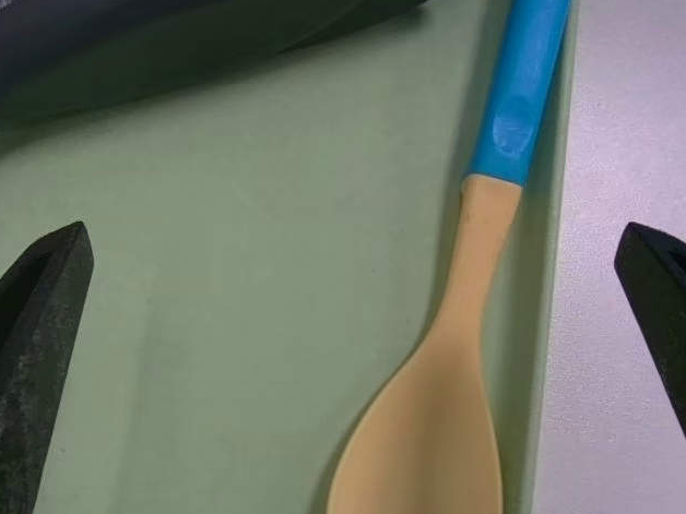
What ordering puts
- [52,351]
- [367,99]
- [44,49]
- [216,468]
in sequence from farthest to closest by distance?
[367,99] → [216,468] → [44,49] → [52,351]

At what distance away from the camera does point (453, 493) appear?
173 mm

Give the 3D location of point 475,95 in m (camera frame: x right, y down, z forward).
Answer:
(0.036, -0.045, 0.198)

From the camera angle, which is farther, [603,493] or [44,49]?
[603,493]

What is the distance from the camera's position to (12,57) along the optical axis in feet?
0.496

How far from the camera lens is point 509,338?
185mm

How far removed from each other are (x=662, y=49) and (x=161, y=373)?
16.7 cm

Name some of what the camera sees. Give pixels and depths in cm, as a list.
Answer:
- smooth yellow spoon [444,442]: 17.5 cm
- green tray [214,257]: 18.4 cm

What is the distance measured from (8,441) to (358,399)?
109 mm

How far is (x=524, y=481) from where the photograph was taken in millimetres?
180

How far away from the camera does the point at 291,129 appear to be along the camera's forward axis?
19.2cm

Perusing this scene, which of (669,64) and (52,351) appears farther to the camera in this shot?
(669,64)

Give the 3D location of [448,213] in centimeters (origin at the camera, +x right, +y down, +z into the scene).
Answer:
(2.8, -1.2, 19.1)

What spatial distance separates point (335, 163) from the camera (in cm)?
19.1

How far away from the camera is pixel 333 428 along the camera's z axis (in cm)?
17.9

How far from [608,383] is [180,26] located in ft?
0.461

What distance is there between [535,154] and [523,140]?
12 mm

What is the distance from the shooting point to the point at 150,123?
18.8 cm
